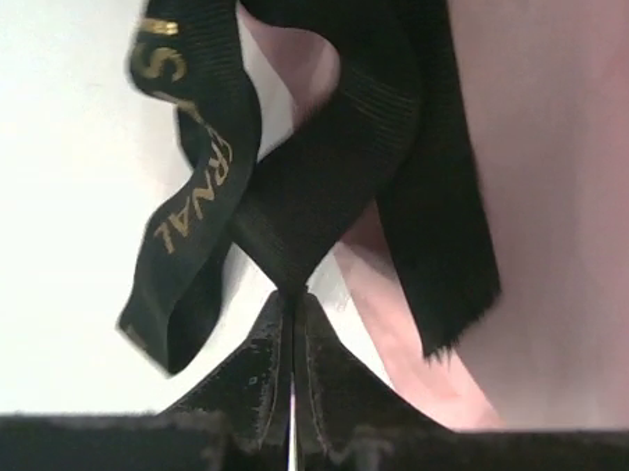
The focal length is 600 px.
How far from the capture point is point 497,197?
15.3 centimetres

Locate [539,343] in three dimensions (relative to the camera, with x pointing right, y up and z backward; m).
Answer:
(0.062, -0.030, -0.166)

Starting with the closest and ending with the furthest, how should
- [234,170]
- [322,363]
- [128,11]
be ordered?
[322,363], [234,170], [128,11]

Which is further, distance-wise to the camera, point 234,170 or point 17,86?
point 17,86

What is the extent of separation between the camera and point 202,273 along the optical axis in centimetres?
16.9

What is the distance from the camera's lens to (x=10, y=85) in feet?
0.621

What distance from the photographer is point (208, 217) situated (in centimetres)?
13.6

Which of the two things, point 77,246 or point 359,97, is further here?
point 77,246

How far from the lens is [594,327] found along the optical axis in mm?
162

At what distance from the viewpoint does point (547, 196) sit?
15.3cm

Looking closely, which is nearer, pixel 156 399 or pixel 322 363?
pixel 322 363

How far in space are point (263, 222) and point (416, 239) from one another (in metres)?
0.041

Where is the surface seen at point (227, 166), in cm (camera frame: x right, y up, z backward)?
(-1.8, 1.5, -12.6)

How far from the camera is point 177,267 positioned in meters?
0.151

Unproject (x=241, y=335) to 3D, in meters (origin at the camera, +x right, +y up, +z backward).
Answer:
(-0.024, -0.032, -0.194)

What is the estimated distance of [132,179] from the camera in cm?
18.9

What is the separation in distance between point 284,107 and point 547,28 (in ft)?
0.229

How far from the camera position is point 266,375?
91 millimetres

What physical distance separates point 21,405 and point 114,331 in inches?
2.18

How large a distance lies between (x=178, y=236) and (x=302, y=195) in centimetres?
3.3

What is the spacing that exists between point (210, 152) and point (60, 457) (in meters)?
0.100

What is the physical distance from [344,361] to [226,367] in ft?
0.063

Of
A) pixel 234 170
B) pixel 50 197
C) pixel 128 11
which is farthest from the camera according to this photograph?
pixel 50 197
